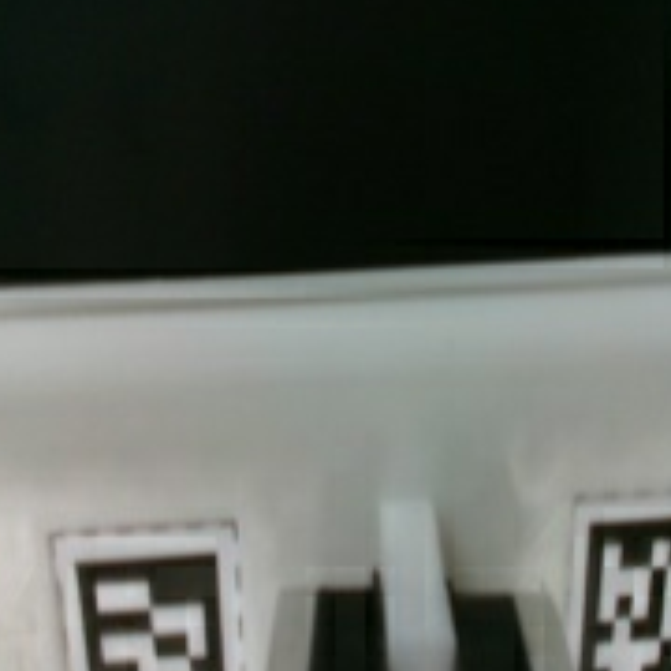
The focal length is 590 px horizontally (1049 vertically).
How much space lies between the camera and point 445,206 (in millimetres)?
135

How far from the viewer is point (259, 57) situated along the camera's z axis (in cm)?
12.9

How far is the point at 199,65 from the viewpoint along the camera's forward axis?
0.129m

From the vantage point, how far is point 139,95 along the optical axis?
5.12 inches

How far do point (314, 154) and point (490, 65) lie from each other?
0.041m

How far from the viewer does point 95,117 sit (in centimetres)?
13.1

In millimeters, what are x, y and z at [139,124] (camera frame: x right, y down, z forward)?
(-42, -26, 131)

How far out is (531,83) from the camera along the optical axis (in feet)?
0.429

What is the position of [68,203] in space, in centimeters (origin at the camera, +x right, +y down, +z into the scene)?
(-5.8, -1.6, 13.3)

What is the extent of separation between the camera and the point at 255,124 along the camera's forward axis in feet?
0.431

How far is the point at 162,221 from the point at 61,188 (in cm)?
2.1

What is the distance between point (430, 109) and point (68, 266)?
83 mm

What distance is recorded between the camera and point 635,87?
13.1 cm

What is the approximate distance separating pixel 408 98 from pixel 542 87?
1.21 inches

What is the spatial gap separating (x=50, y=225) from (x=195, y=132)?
0.112ft

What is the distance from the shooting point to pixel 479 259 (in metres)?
0.136

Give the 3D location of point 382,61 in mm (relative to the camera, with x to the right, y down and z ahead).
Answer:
(10, -34, 130)
